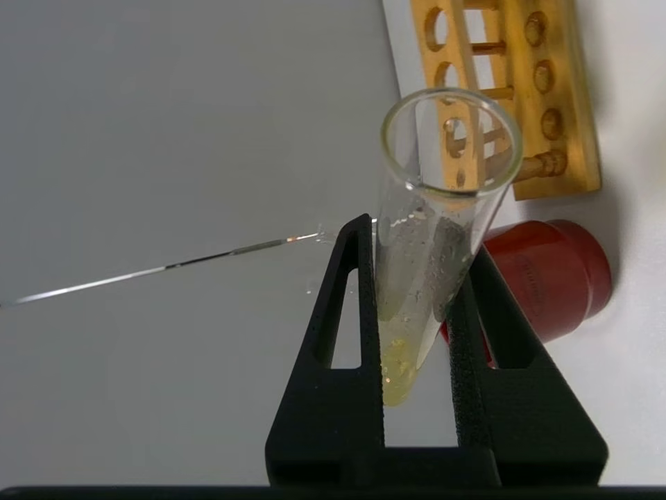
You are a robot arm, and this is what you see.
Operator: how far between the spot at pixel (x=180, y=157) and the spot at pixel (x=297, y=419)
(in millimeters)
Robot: 361 mm
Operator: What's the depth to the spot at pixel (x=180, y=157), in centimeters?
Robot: 39.5 cm
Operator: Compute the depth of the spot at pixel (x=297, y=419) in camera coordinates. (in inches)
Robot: 2.9 in
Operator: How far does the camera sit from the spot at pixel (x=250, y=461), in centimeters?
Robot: 42.4 cm
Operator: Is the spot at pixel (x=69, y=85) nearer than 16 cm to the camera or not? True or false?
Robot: False
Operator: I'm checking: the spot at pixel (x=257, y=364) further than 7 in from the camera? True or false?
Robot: True
